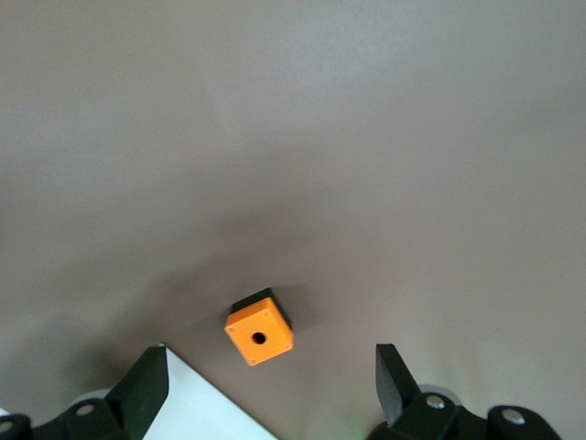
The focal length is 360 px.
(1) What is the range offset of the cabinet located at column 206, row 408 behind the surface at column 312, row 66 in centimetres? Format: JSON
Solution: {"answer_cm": 11}
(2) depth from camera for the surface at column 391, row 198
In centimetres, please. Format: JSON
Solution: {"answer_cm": 51}
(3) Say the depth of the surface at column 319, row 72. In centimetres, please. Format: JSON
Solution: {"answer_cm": 46}
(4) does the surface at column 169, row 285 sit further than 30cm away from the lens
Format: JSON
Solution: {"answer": true}
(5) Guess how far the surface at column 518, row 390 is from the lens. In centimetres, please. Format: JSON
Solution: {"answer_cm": 62}
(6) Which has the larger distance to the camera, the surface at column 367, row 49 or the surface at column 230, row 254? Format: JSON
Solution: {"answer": "surface at column 230, row 254"}
